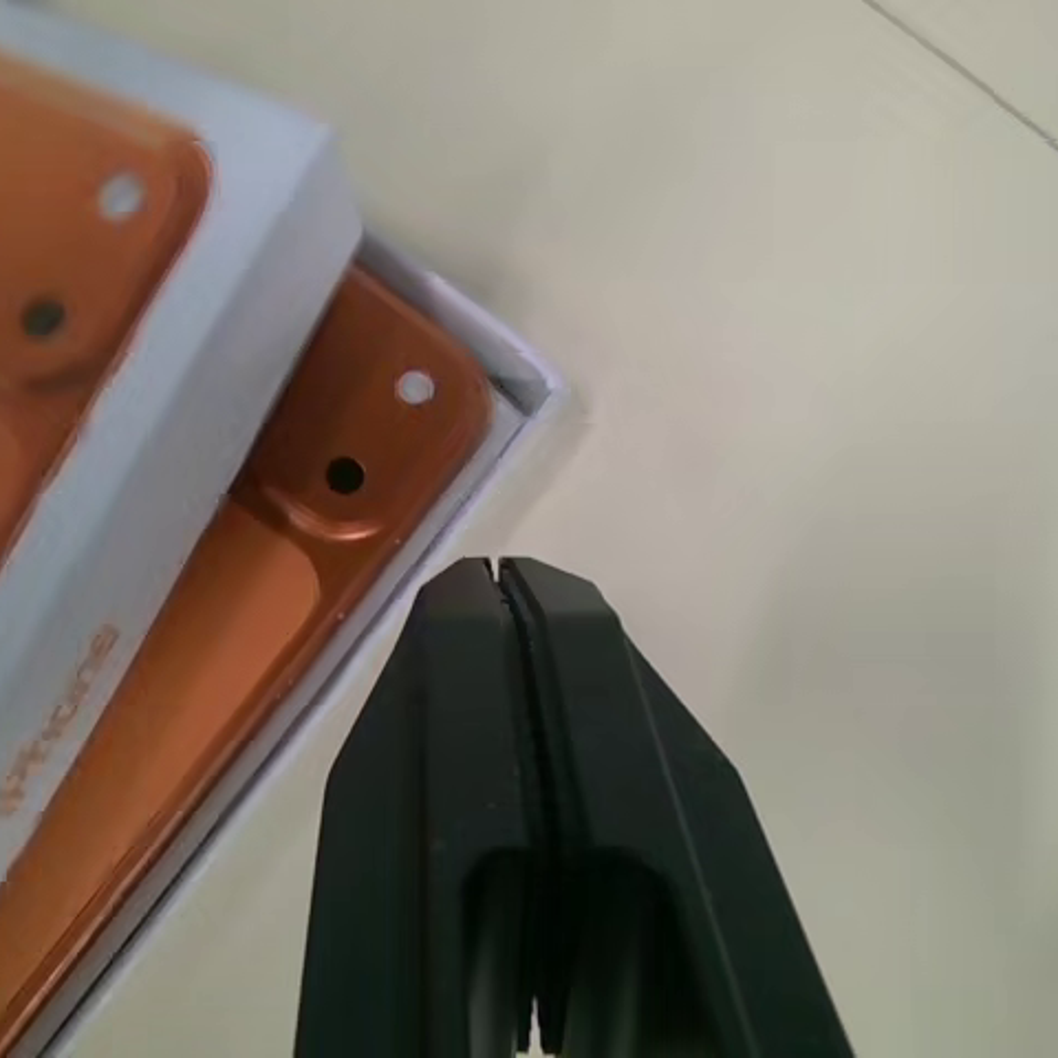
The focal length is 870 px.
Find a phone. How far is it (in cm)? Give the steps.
Location: (382, 417)
Edges: (58, 983), (433, 324)
Size in pixels = √((433 − 58)² + (983 − 324)²) = 758 px
Physical size ≈ 12.9 cm
Depth = focal length × physical size / size in pixels = 870 × 12.9 / 758 = 14.8 cm
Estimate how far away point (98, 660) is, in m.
0.126
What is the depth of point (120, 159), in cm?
12.0
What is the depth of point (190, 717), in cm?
14.6
